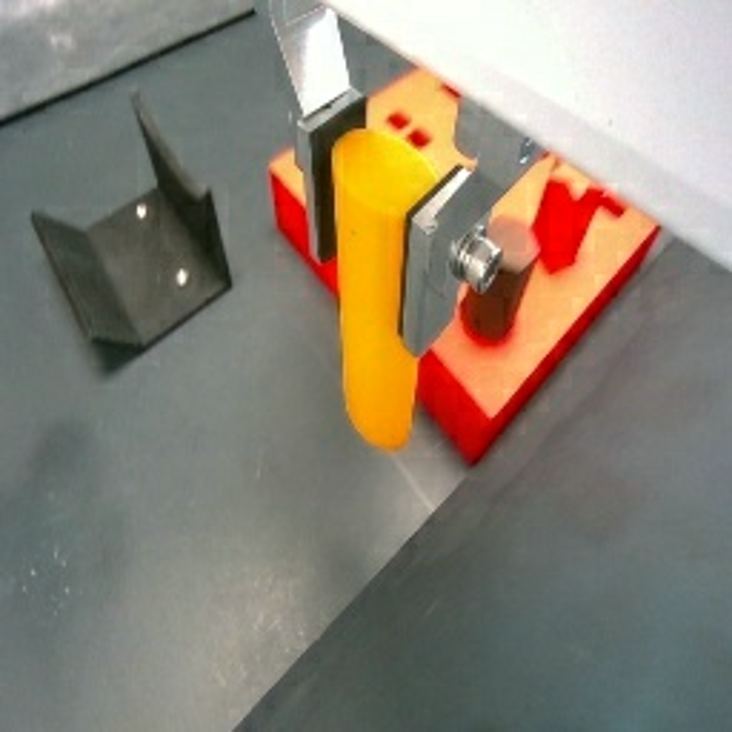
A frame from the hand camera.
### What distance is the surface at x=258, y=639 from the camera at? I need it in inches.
Approximately 9.9 inches

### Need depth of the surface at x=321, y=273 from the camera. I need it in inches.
Approximately 14.3 inches

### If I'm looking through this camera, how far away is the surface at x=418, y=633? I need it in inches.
Approximately 8.2 inches

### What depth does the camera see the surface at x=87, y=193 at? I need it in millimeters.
Approximately 411 millimeters

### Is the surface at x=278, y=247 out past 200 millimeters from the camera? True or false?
True

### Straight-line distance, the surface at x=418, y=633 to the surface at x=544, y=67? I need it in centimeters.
Approximately 19.4 centimeters

